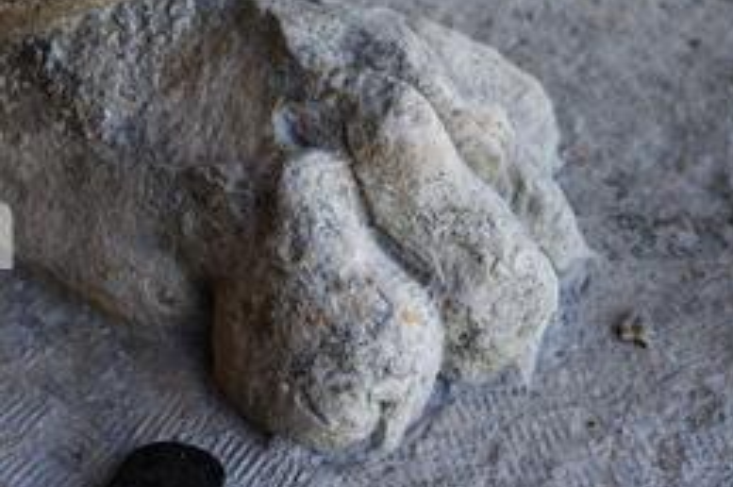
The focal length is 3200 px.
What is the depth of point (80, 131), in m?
1.472
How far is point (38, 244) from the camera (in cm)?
148.4
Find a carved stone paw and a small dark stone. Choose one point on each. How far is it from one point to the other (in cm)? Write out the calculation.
Carved stone paw: pixel (397, 227), depth ≈ 142.2 cm
Small dark stone: pixel (165, 482), depth ≈ 139.0 cm
Difference across the image ≈ 14.7 cm
Depth difference = 142.2 - 139.0 = 3.2 cm
Total distance = sqrt(difference across the image^2 + depth difference^2) = sqrt(14.7^2 + 3.2^2) = 15.0 cm
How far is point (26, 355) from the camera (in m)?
1.461
